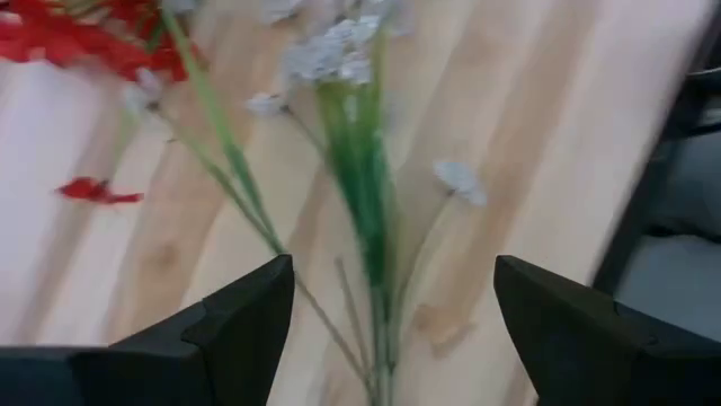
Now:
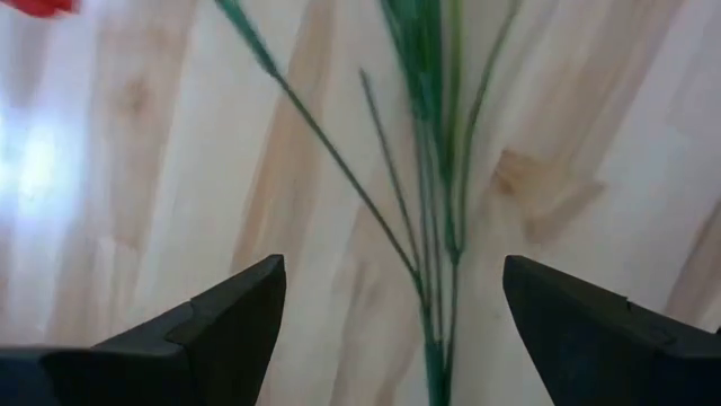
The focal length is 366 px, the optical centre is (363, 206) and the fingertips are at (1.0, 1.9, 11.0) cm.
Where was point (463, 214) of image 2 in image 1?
[396, 342]
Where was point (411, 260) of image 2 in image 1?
[362, 370]
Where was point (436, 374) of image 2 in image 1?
out of view
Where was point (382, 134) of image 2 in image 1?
[347, 290]
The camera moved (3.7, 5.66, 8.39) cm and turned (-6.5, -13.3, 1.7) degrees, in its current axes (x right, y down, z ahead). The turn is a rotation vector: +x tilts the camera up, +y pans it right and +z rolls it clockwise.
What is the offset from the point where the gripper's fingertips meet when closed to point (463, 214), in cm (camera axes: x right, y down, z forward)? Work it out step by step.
In image 1: (396, 342)
Lens distortion: small
Without the rotation = (396, 342) rotated by (6.5, 13.3, -1.7) degrees = (486, 299)
Parallax in y = 299 - 214 = 85 px
Pixels from centre = 299 - 206 = 93 px
Depth = (focal length × move down - pixels from centre × move ahead) / parallax = (366 × 5.66 - 93 × 8.39) / 85 = (2071.56 - 780.27) / 85 = 1291.29 / 85 = 15.2 cm
Right of the camera = (x - centre x) × depth / focal length = (463 - 363) × 15.2 / 366 = 4.2 cm
Down from the camera = (y - centre y) × depth / focal length = (214 - 206) × 15.2 / 366 = 0.3 cm
From the fingertips = (right, down, depth) - fingertips = (4.2, 0.3, 15.2) - (1.0, 1.9, 11.0) = (3.2, -1.6, 4.2) cm
Would closing now pinch that exact spot? no
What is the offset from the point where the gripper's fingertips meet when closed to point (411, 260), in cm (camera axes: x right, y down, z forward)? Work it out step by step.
In image 1: (362, 370)
Lens distortion: small
Without the rotation = (362, 370) rotated by (6.5, 13.3, -1.7) degrees = (451, 325)
Parallax in y = 325 - 260 = 65 px
Pixels from centre = 325 - 206 = 119 px
Depth = (focal length × move down - pixels from centre × move ahead) / parallax = (366 × 5.66 - 119 × 8.39) / 65 = (2071.56 - 998.41) / 65 = 1073.15 / 65 = 16.5 cm
Right of the camera = (x - centre x) × depth / focal length = (411 - 363) × 16.5 / 366 = 2.2 cm
Down from the camera = (y - centre y) × depth / focal length = (260 - 206) × 16.5 / 366 = 2.4 cm
From the fingertips = (right, down, depth) - fingertips = (2.2, 2.4, 16.5) - (1.0, 1.9, 11.0) = (1.2, 0.5, 5.5) cm
Would closing now pinch that exact spot? no
